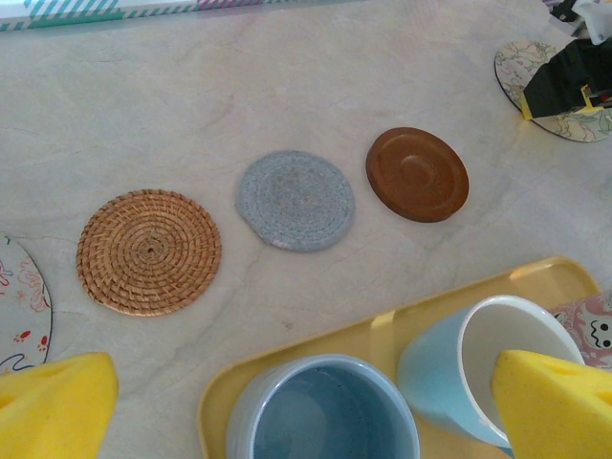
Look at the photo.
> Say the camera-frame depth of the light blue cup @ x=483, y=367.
~10.9 inches
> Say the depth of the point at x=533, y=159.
~17.3 inches
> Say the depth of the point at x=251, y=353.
~11.1 inches
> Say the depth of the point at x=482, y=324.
~10.0 inches
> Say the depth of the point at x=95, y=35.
~15.0 inches
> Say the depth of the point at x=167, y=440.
~9.7 inches
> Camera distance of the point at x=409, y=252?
~13.7 inches
